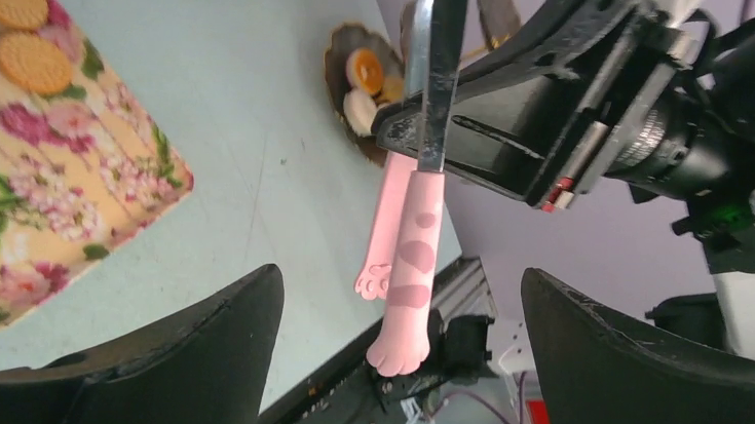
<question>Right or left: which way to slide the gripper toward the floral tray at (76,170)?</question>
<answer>Left.</answer>
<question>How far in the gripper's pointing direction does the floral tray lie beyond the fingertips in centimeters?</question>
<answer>18.8 centimetres.</answer>
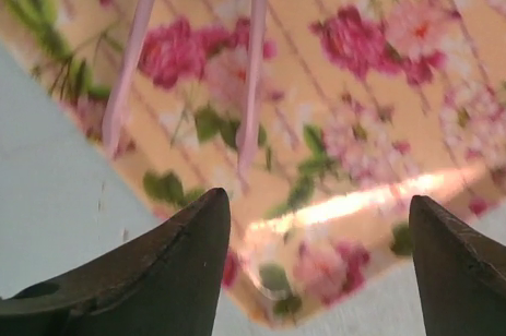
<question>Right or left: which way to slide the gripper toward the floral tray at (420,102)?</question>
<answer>Right.</answer>
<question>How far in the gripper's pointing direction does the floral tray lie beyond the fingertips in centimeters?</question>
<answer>9.2 centimetres.</answer>
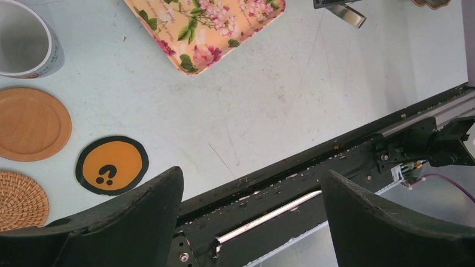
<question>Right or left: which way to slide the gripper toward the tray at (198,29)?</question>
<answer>Left.</answer>
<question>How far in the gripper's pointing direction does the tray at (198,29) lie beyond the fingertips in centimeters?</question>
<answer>29.2 centimetres.</answer>
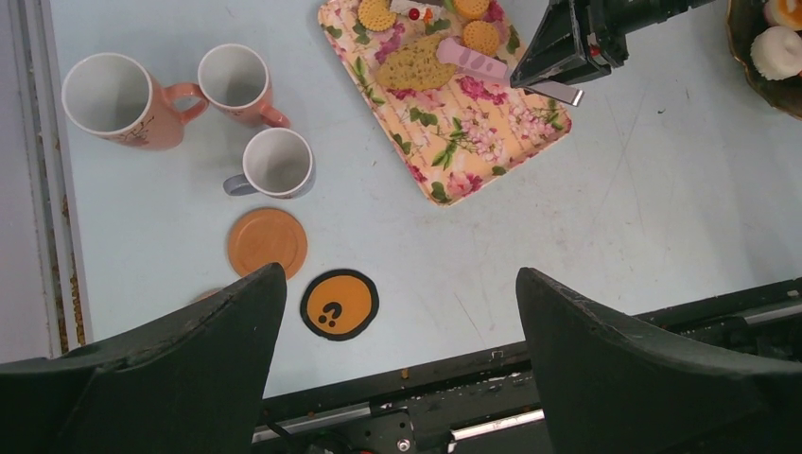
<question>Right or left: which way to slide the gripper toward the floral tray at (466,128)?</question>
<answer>Right.</answer>
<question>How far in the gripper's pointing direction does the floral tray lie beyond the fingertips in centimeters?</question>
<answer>33.9 centimetres.</answer>
